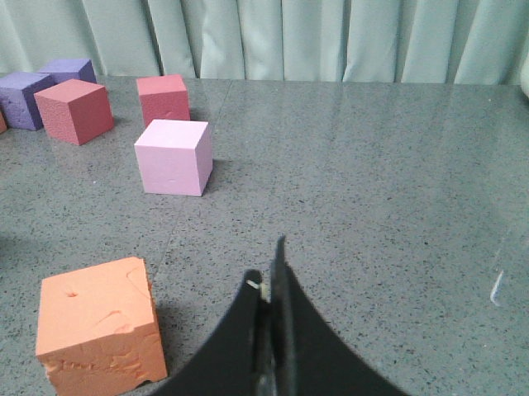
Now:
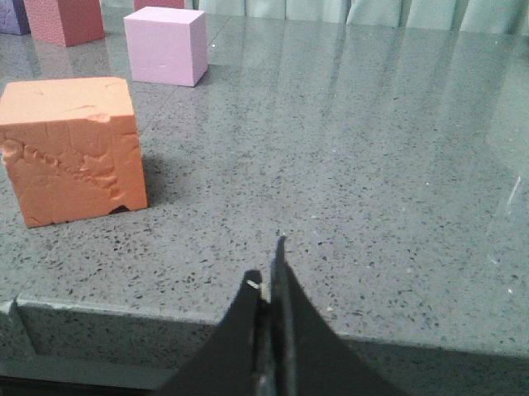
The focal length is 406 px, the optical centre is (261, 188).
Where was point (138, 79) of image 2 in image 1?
[150, 191]
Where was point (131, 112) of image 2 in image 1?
[152, 318]
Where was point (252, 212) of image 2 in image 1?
hidden
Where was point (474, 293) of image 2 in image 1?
out of view
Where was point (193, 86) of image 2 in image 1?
[200, 195]
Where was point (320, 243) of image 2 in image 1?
out of view
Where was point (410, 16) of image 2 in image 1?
[405, 71]
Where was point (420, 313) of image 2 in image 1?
out of view
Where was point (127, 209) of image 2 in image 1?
[151, 382]
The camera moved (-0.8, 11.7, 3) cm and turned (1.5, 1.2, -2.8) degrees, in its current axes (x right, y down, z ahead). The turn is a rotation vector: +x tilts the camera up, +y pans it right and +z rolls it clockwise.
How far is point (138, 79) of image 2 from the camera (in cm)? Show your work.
In image 1: (150, 191)
Lens distortion: small
Corrected for the turn = (150, 191) rotated by (-1.5, -1.2, 2.8) degrees = (140, 196)
Shift in y = 196 - 79 = 117 px
Pixels from centre = 196 - 188 = 8 px
Depth = (focal length × move down - pixels from centre × move ahead) / shift = (406 × 11.7 - 8 × 3) / 117 = (4750.2 - 24) / 117 = 4726.2 / 117 = 40.4 cm
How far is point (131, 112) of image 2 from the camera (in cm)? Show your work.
In image 1: (152, 318)
Lens distortion: small
Corrected for the turn = (152, 318) rotated by (-1.5, -1.2, 2.8) degrees = (135, 325)
Shift in y = 325 - 112 = 213 px
Pixels from centre = 325 - 188 = 137 px
Depth = (focal length × move down - pixels from centre × move ahead) / shift = (406 × 11.7 - 137 × 3) / 213 = (4750.2 - 411) / 213 = 4339.2 / 213 = 20.4 cm
